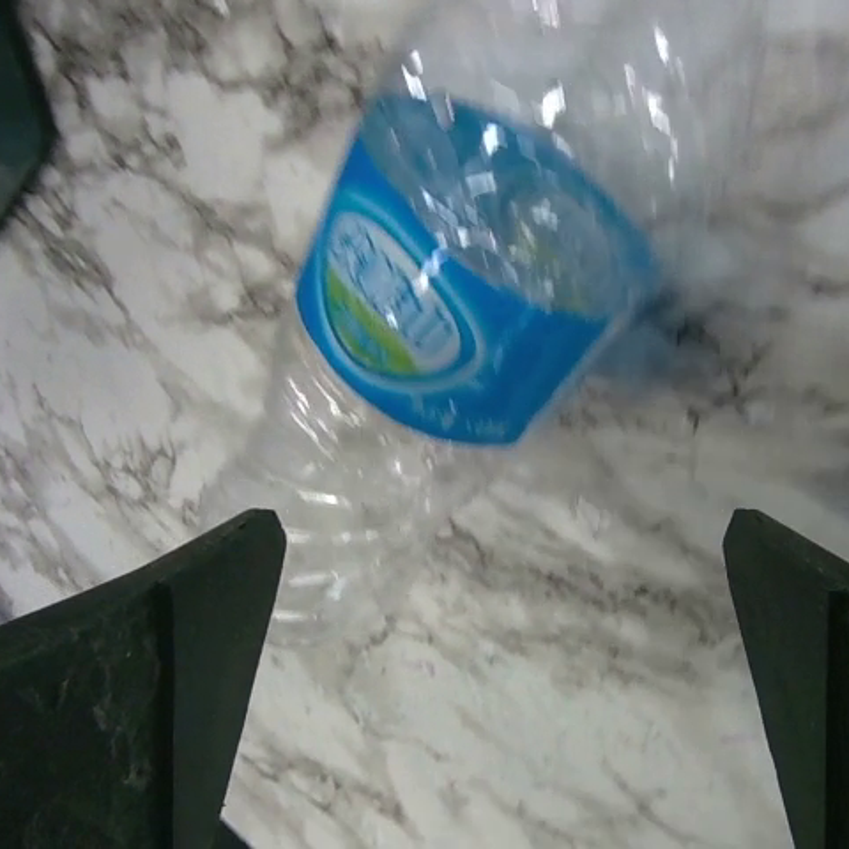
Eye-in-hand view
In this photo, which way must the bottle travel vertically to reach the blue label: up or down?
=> down
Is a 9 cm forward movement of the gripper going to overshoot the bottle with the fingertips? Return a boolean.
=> True
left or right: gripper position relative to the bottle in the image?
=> left
